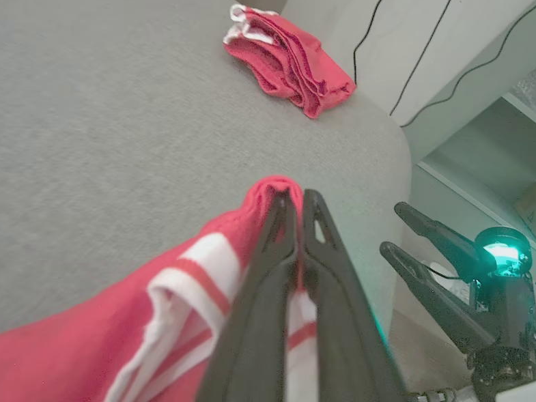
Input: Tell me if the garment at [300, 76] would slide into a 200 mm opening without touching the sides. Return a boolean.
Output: true
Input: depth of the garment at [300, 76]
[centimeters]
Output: 38.7 cm
